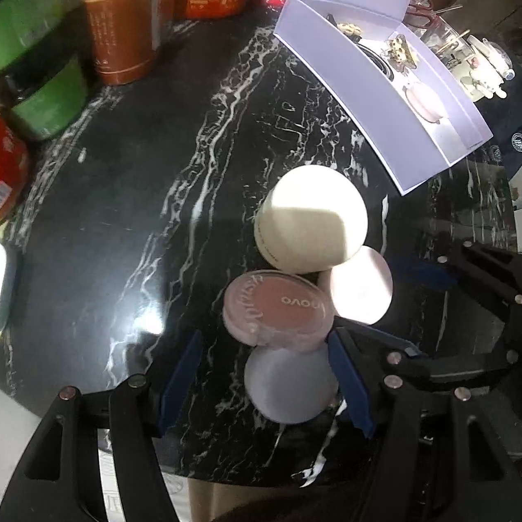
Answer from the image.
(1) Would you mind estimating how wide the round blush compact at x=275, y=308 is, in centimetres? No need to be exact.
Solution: 6 cm
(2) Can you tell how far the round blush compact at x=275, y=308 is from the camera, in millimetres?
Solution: 122 mm
